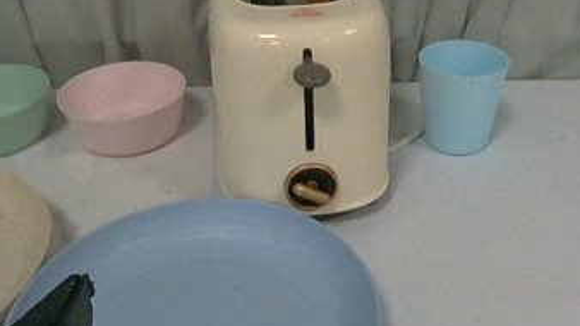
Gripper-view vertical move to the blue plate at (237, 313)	down
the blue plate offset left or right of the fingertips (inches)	1.7 to the left
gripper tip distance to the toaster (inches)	14.0
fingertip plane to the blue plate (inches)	9.7
